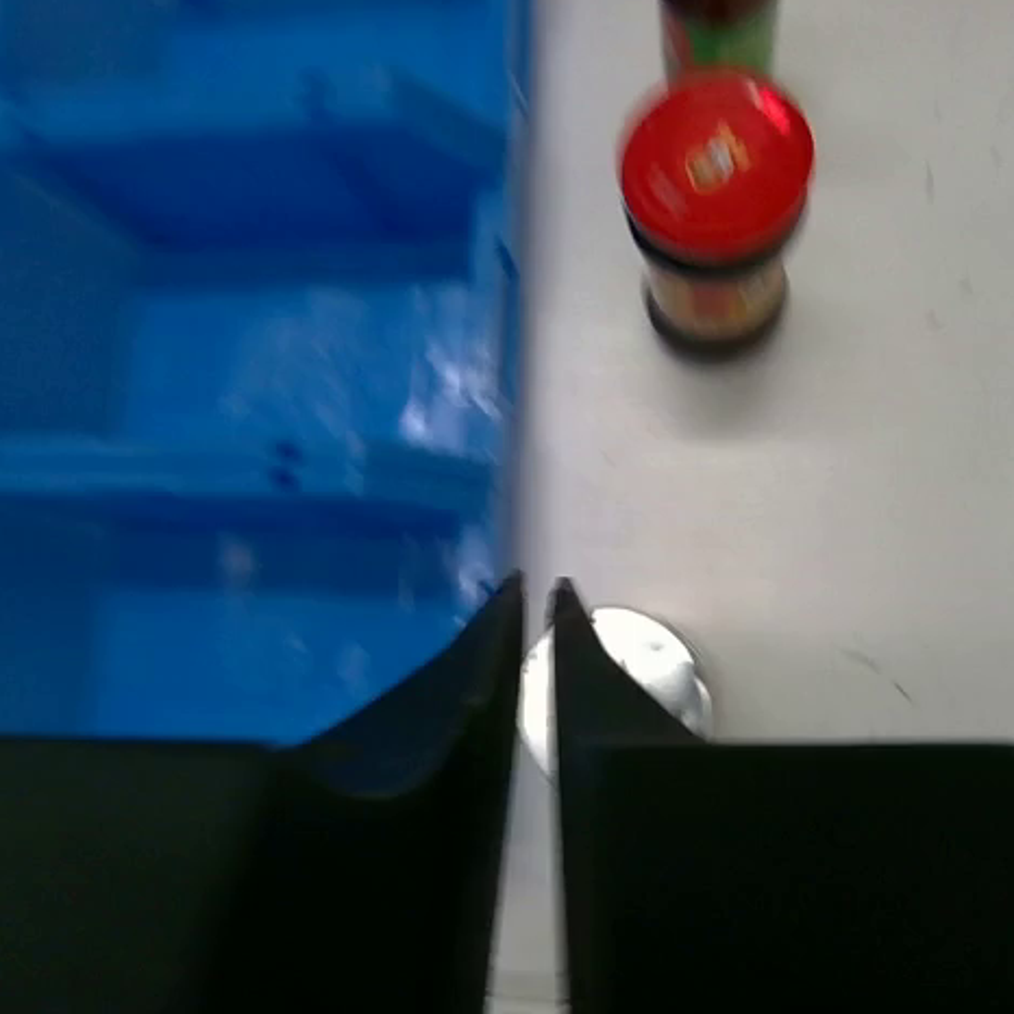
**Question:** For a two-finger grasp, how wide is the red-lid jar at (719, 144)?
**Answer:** 5.8 cm

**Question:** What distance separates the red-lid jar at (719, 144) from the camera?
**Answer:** 28.6 cm

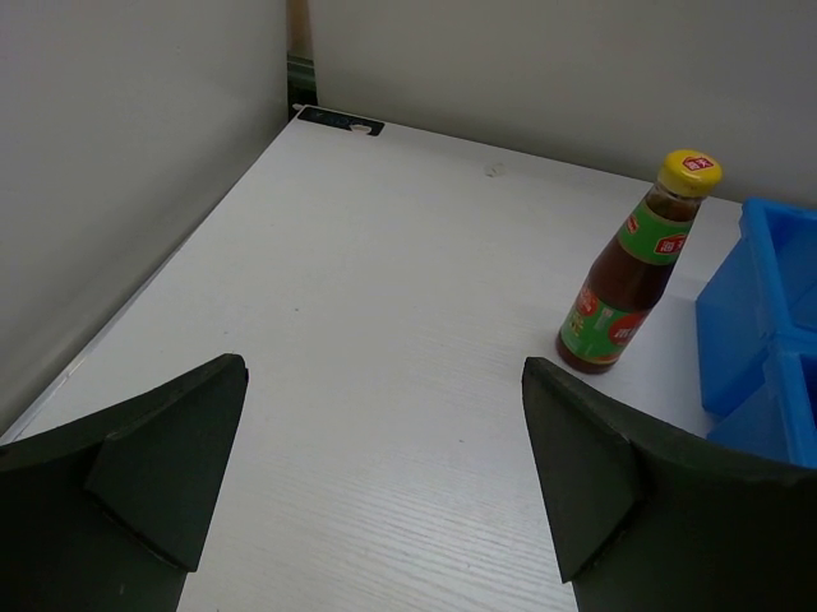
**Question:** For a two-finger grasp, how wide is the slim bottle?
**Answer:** 4.7 cm

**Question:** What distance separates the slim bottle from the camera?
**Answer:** 33.9 cm

